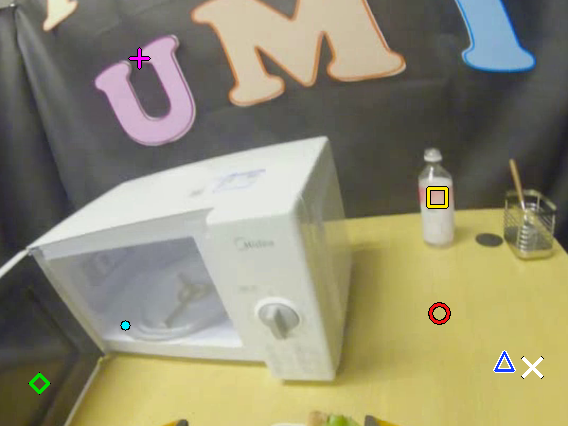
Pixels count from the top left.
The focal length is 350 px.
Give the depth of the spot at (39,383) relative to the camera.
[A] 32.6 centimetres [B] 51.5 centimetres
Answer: A
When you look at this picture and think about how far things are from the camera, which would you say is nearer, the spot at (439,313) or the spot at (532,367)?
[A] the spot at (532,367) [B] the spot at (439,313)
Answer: A
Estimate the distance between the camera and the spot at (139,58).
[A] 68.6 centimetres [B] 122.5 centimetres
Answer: A
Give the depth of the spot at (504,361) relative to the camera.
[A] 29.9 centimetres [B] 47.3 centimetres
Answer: A
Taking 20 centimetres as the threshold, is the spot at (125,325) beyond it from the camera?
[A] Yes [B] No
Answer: A
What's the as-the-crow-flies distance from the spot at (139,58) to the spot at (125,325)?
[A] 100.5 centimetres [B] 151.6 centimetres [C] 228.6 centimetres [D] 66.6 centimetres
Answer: D
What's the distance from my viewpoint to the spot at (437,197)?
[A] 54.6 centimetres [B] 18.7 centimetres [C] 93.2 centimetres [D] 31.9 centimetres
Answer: A
